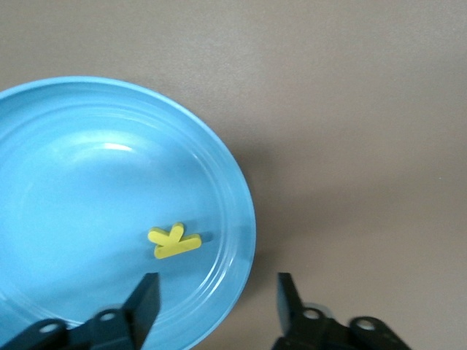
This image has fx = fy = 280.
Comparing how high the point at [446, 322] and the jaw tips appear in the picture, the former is lower.
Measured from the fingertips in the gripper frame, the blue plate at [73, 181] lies 0.095 meters left, 0.058 meters up and 0.022 meters forward.
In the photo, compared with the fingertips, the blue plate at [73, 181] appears higher.
